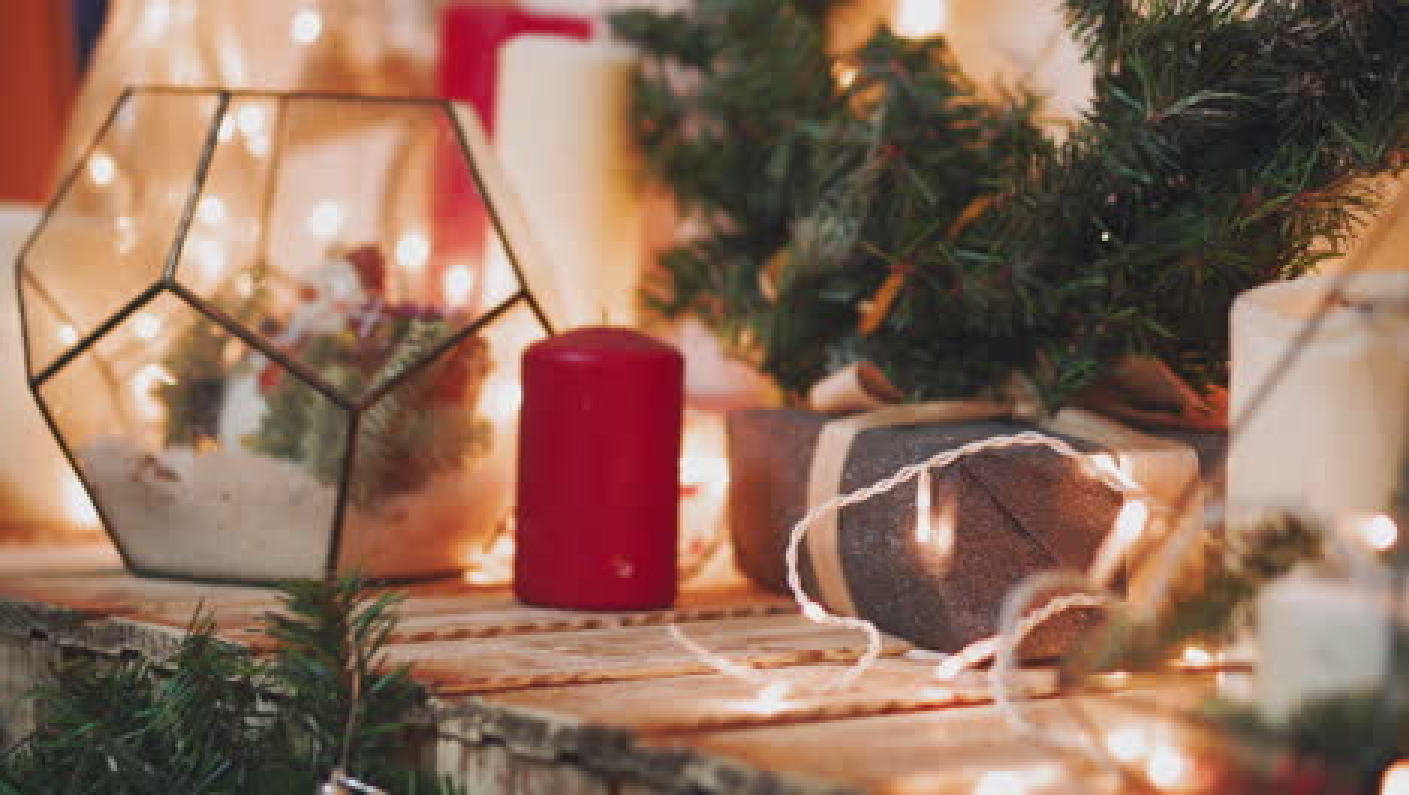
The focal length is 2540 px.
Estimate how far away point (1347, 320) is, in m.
0.738
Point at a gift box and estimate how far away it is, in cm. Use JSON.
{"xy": [964, 495], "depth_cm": 83.4}
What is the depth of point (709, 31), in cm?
112.5
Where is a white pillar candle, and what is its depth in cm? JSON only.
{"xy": [576, 170], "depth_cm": 114.3}
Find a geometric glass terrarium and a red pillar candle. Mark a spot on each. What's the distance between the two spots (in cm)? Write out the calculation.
Geometric glass terrarium: at (284, 335), depth ≈ 94.2 cm
Red pillar candle: at (600, 471), depth ≈ 93.8 cm
Gap in the image plane ≈ 12.8 cm
Depth gap = 94.2 - 93.8 = 0.4 cm
Straight-line distance = √(gap in the image plane² + depth gap²) = √(12.8² + 0.4²) = 12.8 cm
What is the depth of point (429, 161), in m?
0.991
